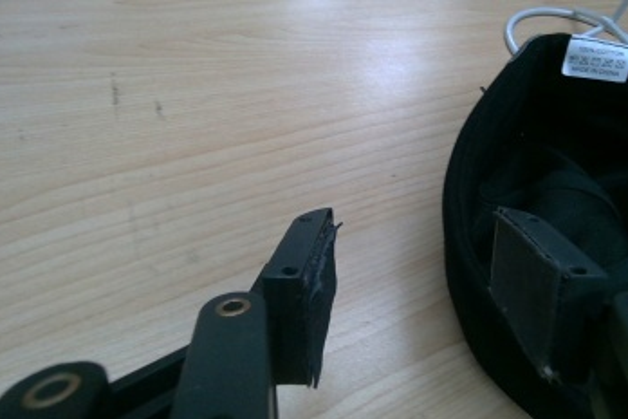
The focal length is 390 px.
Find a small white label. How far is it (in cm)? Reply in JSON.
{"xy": [598, 58], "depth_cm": 19.2}
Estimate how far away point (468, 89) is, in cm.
27.6
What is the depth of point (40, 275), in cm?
15.9
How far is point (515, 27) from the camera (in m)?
0.34
